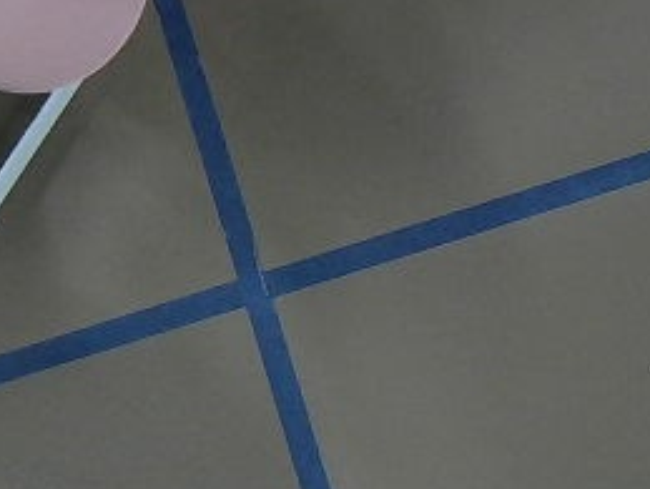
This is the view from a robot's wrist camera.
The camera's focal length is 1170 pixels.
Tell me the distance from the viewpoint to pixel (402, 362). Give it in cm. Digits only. 41.3
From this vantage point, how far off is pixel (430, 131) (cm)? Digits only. 41.4
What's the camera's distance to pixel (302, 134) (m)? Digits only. 0.418
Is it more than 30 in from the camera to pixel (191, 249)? no
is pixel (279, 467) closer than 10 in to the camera no
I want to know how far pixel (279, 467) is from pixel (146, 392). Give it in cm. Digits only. 5.3
